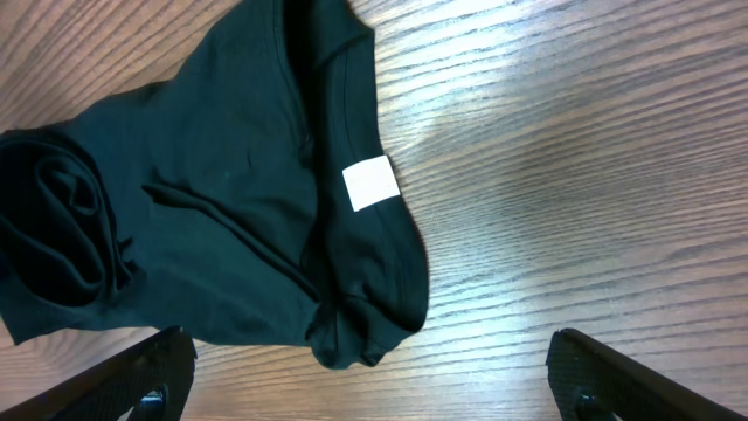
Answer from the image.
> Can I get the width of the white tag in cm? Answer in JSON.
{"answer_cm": 2.9}
